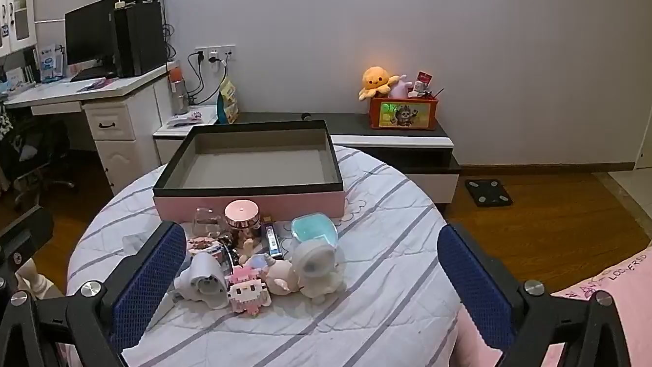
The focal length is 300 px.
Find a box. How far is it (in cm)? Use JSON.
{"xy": [387, 112], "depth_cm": 140.8}
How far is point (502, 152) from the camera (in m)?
1.657
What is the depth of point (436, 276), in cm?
30.9
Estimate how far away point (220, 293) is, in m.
0.289
